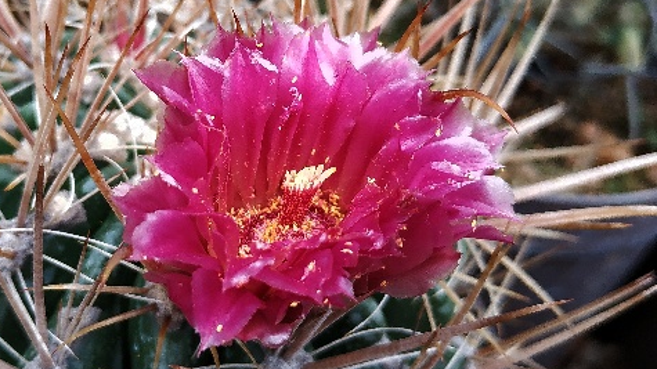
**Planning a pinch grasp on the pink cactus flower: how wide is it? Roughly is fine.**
About 5 centimeters

